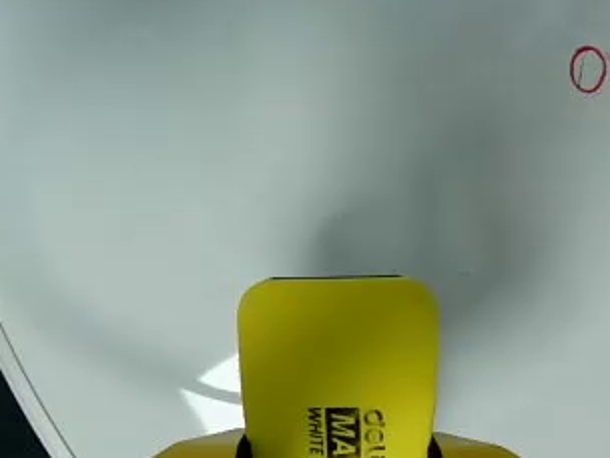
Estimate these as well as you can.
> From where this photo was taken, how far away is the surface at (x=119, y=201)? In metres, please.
It's roughly 0.18 metres from the lens.
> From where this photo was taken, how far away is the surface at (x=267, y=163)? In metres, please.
It's roughly 0.18 metres from the lens.
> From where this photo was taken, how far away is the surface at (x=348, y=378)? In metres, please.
It's roughly 0.09 metres from the lens.
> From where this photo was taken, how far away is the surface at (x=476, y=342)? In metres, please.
It's roughly 0.17 metres from the lens.
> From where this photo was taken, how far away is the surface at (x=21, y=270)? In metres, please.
It's roughly 0.19 metres from the lens.
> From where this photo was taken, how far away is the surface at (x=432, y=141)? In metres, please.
It's roughly 0.17 metres from the lens.
